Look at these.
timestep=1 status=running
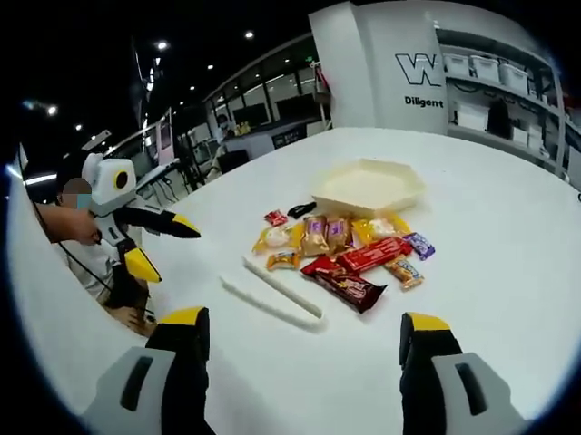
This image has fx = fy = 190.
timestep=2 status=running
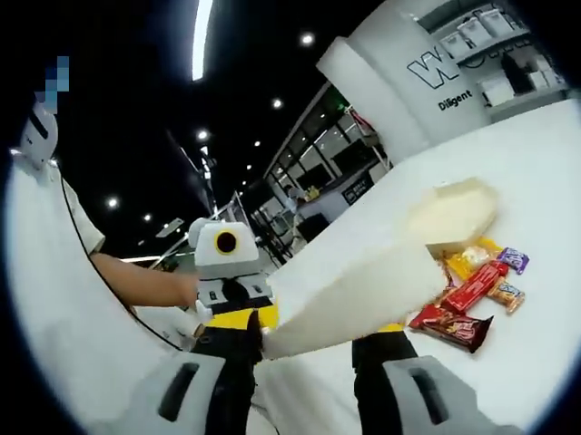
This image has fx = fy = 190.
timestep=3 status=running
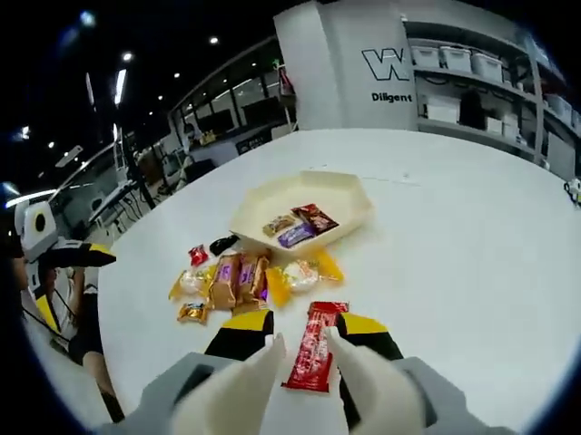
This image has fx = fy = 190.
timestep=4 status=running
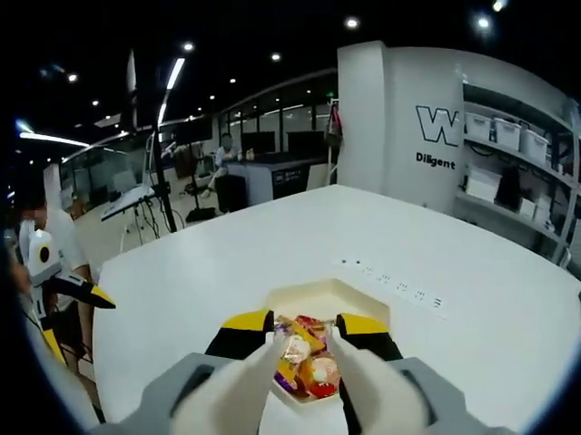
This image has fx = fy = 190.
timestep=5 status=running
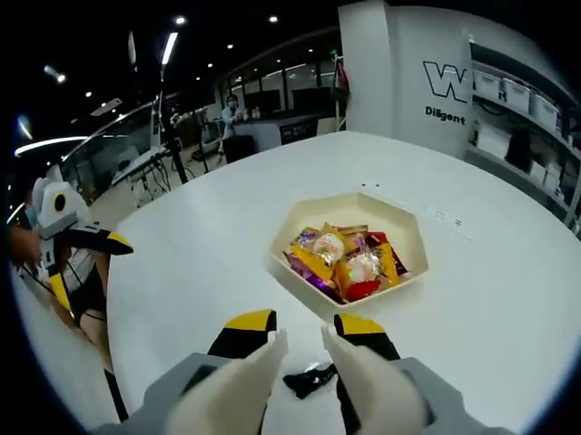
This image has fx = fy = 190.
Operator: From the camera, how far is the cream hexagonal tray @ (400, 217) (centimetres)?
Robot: Depth: 27.9 centimetres.
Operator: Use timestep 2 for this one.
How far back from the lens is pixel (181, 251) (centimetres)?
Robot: Close to 446.1 centimetres.
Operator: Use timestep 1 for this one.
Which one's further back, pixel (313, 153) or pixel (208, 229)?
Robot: That would be pixel (313, 153).
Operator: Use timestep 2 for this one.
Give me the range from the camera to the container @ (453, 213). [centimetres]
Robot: Roughly 27.2 centimetres.
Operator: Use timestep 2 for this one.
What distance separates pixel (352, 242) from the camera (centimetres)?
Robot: It's about 51.1 centimetres away.
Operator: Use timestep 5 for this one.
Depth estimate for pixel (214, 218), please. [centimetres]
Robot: Depth: 36.7 centimetres.
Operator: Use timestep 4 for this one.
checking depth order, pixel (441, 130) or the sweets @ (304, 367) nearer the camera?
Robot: The sweets @ (304, 367), I think.
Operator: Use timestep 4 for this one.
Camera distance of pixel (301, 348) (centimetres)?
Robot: Pixel (301, 348) sits about 19.0 centimetres away.
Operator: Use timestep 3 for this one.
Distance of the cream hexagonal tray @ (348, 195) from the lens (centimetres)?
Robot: Maybe 31.1 centimetres.
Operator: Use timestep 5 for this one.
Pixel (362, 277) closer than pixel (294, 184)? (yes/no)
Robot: Yes.
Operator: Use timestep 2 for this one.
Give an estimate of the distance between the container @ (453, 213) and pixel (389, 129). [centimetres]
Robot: Around 244.3 centimetres.
